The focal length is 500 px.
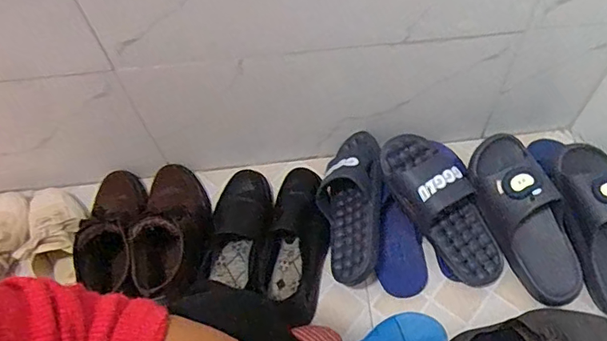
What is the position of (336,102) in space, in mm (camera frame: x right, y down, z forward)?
(58, -118, 865)

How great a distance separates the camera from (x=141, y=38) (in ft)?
2.410

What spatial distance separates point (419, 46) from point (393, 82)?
0.264ft

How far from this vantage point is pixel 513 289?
2.640ft

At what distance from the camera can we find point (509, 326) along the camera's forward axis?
696 mm

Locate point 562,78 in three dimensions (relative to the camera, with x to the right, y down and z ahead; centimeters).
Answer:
(44.7, -15.9, 83.9)

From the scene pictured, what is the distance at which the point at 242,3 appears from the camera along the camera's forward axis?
27.26 inches

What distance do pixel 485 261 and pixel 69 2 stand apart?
0.724m

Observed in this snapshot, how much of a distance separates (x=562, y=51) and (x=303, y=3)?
0.427 m

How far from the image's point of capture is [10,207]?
99.3 centimetres

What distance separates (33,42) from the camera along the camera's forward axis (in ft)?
2.462

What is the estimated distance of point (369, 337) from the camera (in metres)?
0.775

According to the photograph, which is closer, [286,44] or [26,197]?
[286,44]

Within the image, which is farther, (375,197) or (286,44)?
(375,197)

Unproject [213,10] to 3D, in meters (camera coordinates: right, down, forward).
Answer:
(-0.122, -0.221, 0.699)

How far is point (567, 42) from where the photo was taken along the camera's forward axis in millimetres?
768

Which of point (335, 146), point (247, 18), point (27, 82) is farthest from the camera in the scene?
point (335, 146)

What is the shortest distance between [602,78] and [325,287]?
60.0cm

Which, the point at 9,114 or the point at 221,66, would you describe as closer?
the point at 221,66

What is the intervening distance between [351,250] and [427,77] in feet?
1.021

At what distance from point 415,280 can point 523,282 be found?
173 mm

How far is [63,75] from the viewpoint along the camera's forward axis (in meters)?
0.804

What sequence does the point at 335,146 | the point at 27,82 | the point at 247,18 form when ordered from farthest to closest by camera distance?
the point at 335,146, the point at 27,82, the point at 247,18
